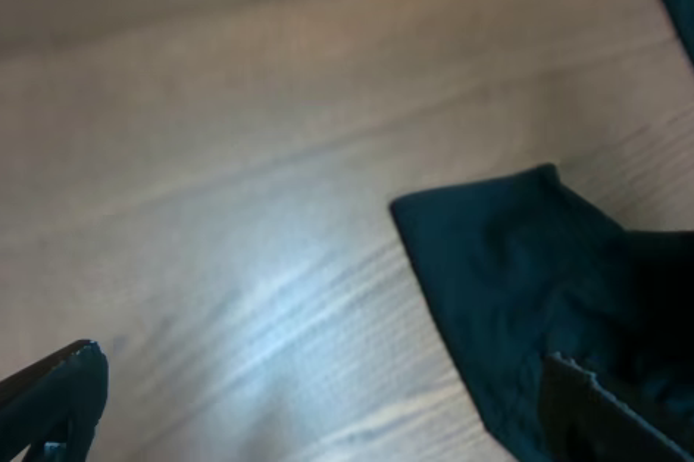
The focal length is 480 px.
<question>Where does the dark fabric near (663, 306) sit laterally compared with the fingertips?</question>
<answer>right 29.2 cm</answer>
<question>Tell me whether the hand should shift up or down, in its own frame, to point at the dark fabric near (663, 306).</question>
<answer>down</answer>
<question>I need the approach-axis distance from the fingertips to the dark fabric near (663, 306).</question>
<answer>~25.6 cm</answer>
